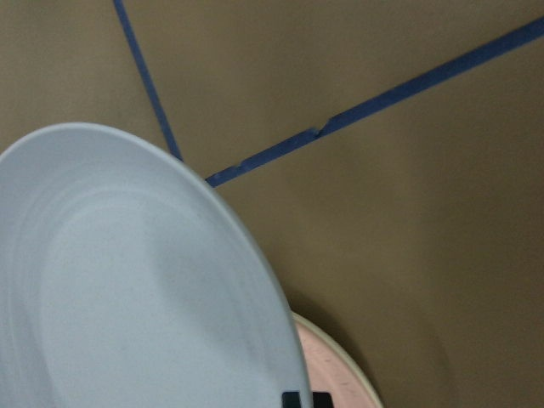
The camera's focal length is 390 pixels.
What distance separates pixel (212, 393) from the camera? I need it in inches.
In camera coordinates, pixel (212, 393) has a depth of 6.9 inches.
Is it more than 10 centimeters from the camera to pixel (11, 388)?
Yes.
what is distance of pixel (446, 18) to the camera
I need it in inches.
Pixel (446, 18) has a depth from the camera of 9.3 inches.
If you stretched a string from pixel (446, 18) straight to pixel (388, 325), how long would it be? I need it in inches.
Measured point to point, pixel (446, 18) and pixel (388, 325) are 7.9 inches apart.
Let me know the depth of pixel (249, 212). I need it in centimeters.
The camera is separated from pixel (249, 212) by 31.2 centimeters.
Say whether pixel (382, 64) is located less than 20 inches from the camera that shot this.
Yes.
